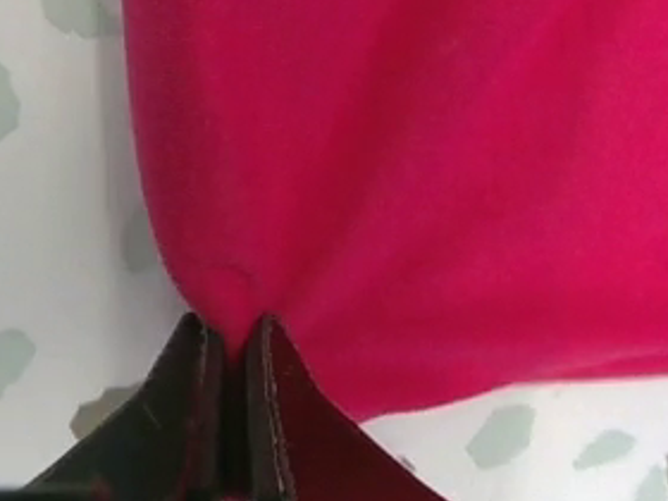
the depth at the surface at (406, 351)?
6.8 inches
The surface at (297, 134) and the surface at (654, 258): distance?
2.9 inches
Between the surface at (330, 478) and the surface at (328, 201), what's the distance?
3.1 inches
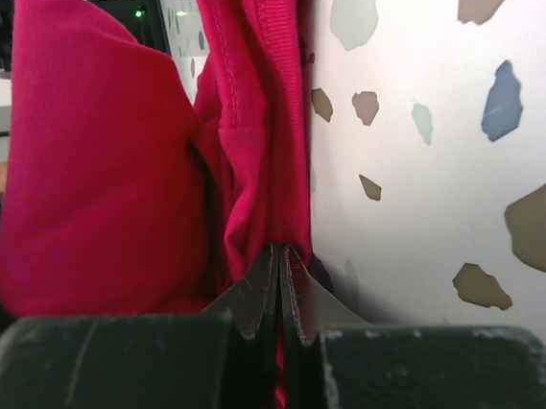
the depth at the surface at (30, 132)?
4.6 inches
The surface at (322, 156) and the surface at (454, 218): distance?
2.1 inches
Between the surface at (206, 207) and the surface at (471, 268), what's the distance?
4.6 inches
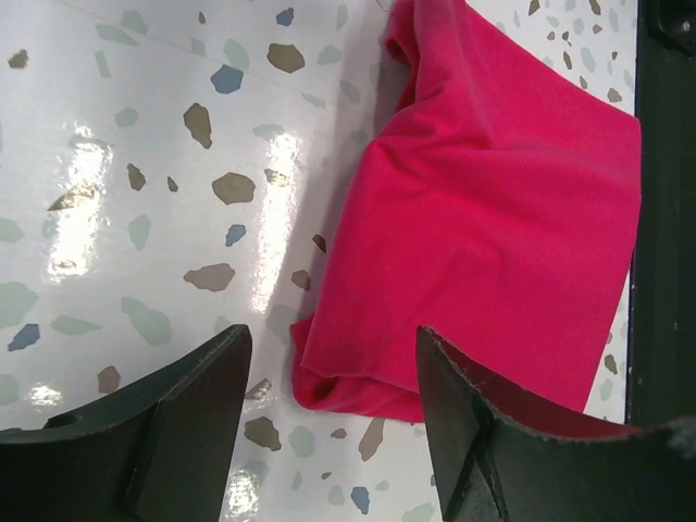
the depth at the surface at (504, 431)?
2.6 inches
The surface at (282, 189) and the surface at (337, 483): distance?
5.7 inches
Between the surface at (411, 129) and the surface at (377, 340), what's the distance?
3.6 inches
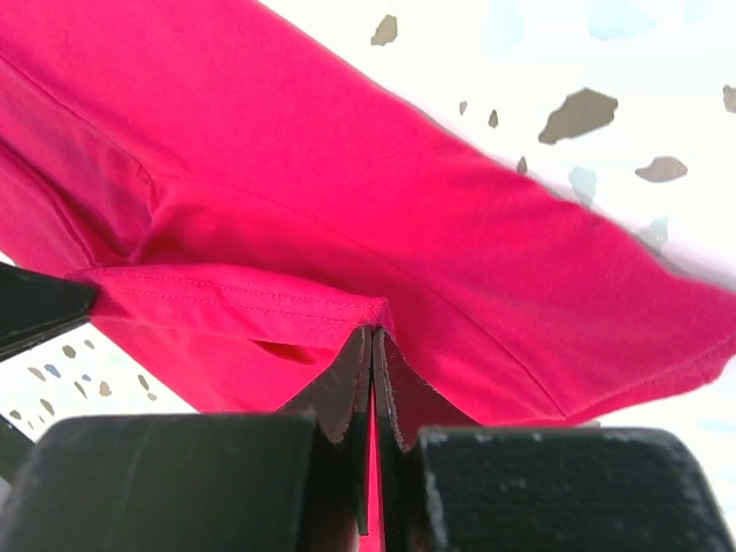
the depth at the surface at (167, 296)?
7.4 inches
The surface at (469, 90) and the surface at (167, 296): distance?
5.6 inches
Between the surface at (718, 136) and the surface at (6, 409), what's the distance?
22.9 inches
